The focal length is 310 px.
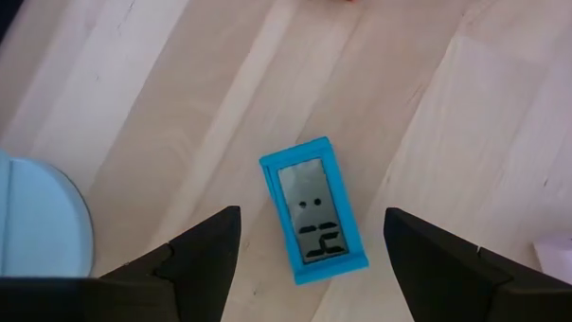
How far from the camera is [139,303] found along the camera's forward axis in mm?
48

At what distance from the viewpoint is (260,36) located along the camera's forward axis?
16.7 cm

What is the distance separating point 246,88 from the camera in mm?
165

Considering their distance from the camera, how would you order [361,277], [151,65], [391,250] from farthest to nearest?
1. [151,65]
2. [361,277]
3. [391,250]

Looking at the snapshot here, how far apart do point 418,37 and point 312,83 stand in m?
0.059

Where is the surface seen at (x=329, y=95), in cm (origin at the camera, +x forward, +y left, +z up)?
(15.9, -2.2, 3.4)

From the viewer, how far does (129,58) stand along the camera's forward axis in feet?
0.573

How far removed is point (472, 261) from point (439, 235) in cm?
1.4

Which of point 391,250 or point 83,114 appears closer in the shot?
point 391,250

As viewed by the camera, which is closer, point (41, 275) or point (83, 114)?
point (41, 275)

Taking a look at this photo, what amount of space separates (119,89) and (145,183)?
56mm

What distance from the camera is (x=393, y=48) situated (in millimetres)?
159

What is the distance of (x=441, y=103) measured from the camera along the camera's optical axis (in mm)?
153

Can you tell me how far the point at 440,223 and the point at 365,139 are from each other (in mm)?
54

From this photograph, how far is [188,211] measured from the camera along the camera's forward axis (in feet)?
0.526

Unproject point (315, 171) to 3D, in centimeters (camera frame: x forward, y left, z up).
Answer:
(14.5, -1.4, -0.5)

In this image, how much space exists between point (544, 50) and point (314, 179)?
129mm

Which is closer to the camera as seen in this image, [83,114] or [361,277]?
[361,277]

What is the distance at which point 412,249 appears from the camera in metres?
0.085

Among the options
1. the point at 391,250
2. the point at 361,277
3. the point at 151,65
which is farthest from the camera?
the point at 151,65

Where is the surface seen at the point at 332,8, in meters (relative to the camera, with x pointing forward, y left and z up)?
(0.165, -0.025, 0.082)

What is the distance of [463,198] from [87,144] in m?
0.201

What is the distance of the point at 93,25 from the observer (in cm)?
18.0
